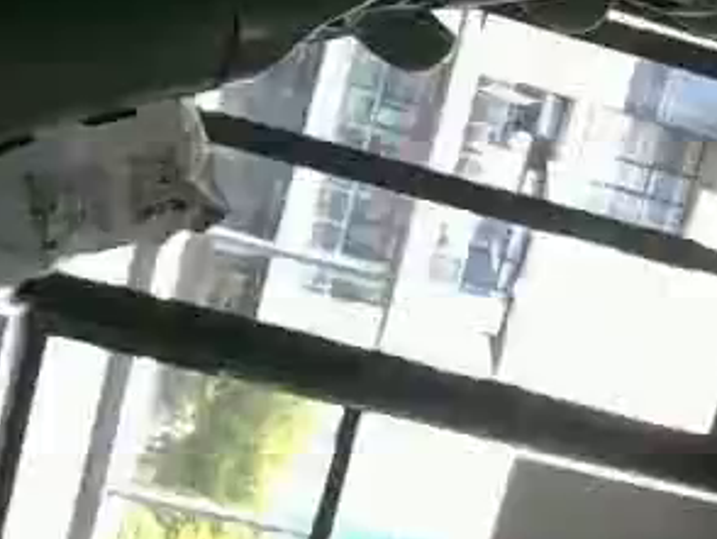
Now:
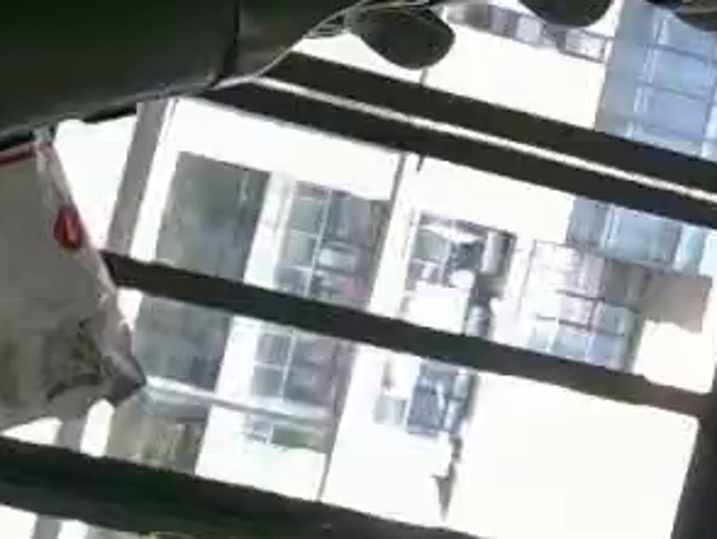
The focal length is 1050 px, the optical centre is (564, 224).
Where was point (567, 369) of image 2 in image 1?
[621, 232]
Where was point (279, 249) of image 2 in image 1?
[338, 106]
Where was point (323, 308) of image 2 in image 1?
[382, 164]
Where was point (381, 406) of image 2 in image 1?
[436, 263]
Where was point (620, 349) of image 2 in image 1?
[675, 216]
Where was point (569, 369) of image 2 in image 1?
[623, 232]
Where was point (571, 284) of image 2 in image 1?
[629, 150]
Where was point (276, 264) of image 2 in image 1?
[336, 120]
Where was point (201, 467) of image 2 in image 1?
[262, 314]
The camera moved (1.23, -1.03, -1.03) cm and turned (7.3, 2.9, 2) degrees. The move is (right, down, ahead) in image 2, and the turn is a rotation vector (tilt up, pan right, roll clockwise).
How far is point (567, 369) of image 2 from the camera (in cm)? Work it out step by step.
Same point in image 1: (621, 232)
Lens distortion: small
Without the rotation = (621, 232) rotated by (-7.3, -2.9, -2) degrees = (571, 365)
Disparity in x = 571 − 567 = 4 px, too small to triangulate
Depth ≈ 239.4 cm
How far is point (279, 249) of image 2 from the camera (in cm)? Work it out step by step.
Same point in image 1: (338, 106)
Lens distortion: small
Without the rotation = (338, 106) rotated by (-7.3, -2.9, -2) degrees = (281, 249)
Disparity in x = 281 − 279 = 2 px, too small to triangulate
Depth ≈ 237.1 cm
